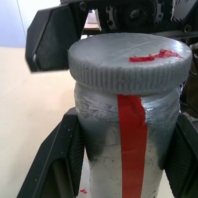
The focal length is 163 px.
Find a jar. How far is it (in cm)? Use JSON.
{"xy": [132, 136], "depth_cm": 6.1}
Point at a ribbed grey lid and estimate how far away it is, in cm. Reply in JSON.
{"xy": [129, 57], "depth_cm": 5.7}
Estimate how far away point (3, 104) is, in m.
0.332
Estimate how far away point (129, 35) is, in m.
0.084
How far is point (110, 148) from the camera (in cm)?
6.6
